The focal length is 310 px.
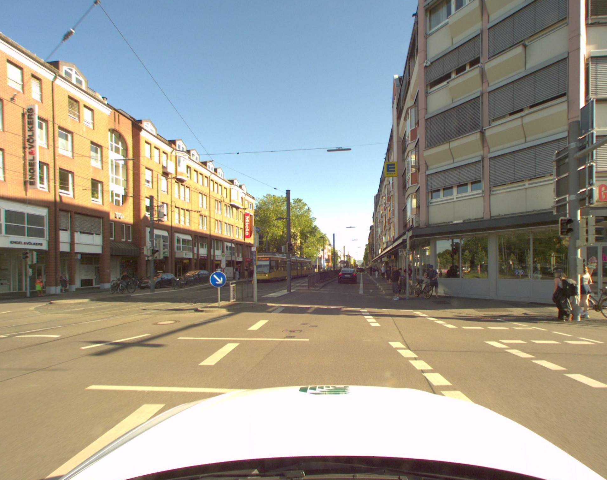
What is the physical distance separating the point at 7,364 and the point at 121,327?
3.20 meters

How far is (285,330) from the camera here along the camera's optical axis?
760 cm

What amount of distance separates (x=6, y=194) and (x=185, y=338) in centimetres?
2354

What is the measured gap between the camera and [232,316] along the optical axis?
10.1m

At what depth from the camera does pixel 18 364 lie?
5.16 meters

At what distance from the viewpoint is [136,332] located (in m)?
7.70

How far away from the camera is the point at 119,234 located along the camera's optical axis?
32.7m

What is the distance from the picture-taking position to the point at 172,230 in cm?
3987

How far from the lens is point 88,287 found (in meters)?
31.1

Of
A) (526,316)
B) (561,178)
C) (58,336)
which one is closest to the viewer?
(58,336)

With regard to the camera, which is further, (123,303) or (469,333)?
(123,303)

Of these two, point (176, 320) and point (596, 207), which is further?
point (596, 207)

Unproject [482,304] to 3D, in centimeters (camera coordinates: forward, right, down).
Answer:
(1221, 752, 268)

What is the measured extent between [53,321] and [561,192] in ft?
56.8

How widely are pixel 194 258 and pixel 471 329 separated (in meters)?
41.9

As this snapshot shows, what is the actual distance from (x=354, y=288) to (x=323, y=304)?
10486 millimetres

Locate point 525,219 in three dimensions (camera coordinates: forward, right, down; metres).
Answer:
(12.32, 9.23, -0.81)

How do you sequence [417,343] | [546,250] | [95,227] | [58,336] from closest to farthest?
[417,343]
[58,336]
[546,250]
[95,227]

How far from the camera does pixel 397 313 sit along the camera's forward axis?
1046cm

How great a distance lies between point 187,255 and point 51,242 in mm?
17522

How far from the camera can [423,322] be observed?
875 cm

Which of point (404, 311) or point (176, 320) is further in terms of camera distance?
point (404, 311)

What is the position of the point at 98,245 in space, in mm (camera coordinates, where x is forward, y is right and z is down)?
(29182, -18624, 667)
